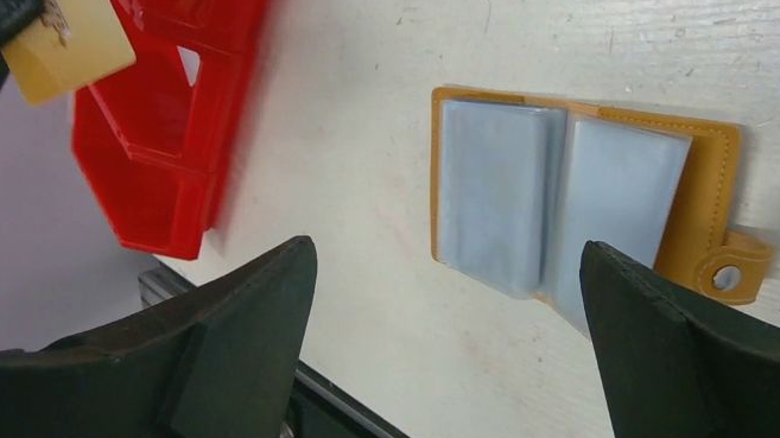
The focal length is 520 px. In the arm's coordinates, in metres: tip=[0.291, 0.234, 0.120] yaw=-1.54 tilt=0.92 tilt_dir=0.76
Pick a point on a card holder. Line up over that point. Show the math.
Card holder: pixel (708, 182)
Where the gripper would land: (603, 186)
Gap right in the picture ≈ 0.041 m
Gap up in the picture ≈ 0.008 m
Picture right, in the arm's axes = (cos(yaw), sin(yaw)) = (cos(-1.54), sin(-1.54)) = (0.031, -1.000)
Picture up, in the arm's axes = (-sin(yaw), cos(yaw)) = (1.000, 0.031)
Move = gap right × picture right + gap up × picture up = 0.041 × (0.031, -1.000) + 0.008 × (1.000, 0.031) = (0.009, -0.041) m
New position = tip + move = (0.291, 0.234) + (0.009, -0.041) = (0.300, 0.193) m
Length of the move = √(0.009² + (-0.041)²) = 0.042 m
Lined up before moving (within 0.02 m)? 0.042 ≥ 0.02, so no
